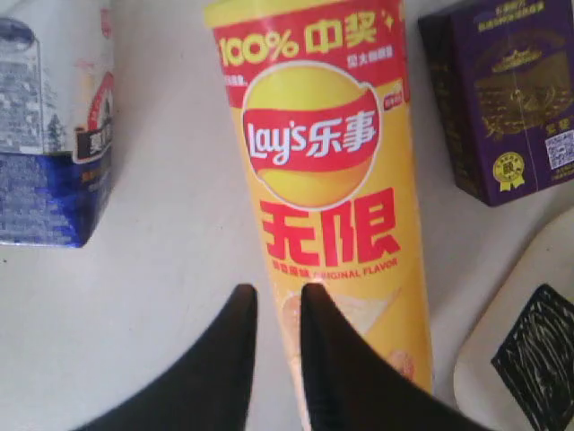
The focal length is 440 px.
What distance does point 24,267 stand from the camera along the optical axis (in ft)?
0.70

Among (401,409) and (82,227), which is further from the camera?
(82,227)

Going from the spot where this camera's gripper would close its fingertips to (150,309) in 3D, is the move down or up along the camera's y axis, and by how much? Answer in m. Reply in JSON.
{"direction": "down", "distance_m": 0.025}

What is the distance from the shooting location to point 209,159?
0.21 meters

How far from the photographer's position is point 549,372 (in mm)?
193

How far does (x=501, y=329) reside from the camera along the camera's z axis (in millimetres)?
229

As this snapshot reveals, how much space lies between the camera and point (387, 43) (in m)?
0.14

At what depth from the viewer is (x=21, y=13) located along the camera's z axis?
13.5 centimetres

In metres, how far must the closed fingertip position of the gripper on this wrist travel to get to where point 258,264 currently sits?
0.11

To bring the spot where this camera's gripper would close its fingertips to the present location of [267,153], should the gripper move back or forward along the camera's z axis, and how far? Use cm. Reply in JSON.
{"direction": "forward", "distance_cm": 3.0}

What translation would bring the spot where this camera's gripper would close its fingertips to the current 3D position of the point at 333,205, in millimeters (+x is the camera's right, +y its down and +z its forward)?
(17, -29, 28)

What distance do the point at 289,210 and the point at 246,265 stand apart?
0.263ft

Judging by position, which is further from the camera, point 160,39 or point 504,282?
point 504,282

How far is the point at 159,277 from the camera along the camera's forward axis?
22.2 centimetres

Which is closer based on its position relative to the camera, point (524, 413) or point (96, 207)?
point (96, 207)

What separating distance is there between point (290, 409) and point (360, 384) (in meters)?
0.21

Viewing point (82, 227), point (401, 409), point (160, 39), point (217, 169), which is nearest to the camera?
point (401, 409)

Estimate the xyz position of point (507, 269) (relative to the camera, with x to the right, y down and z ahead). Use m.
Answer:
(0.121, 0.040, 0.243)

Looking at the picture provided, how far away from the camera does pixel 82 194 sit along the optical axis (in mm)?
162

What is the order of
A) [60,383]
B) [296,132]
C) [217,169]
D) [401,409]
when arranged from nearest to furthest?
[401,409] < [296,132] < [217,169] < [60,383]

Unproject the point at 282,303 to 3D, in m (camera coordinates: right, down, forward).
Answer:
(-0.001, 0.043, 0.178)

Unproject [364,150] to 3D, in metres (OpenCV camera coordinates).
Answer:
(0.026, -0.015, 0.143)

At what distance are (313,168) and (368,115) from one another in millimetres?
24

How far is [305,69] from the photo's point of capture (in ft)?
0.44

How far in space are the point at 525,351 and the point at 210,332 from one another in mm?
180

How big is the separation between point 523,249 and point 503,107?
9.6cm
